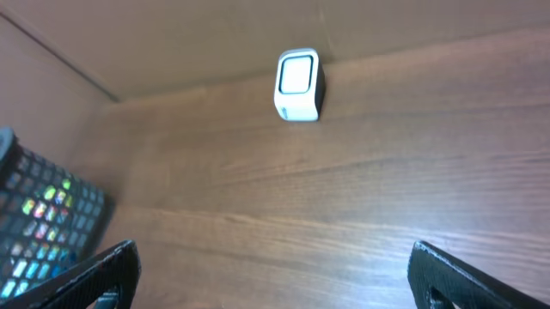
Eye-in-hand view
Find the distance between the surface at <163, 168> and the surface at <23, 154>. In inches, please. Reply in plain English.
Going straight from the surface at <163, 168> to the surface at <23, 154> covers 11.0 in.
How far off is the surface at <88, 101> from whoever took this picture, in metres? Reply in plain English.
The surface at <88, 101> sits 1.066 m from the camera.
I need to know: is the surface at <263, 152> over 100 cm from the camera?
no
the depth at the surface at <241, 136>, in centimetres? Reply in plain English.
From the viewpoint of this photo, the surface at <241, 136> is 66.4 cm away.
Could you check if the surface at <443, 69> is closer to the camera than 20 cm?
no
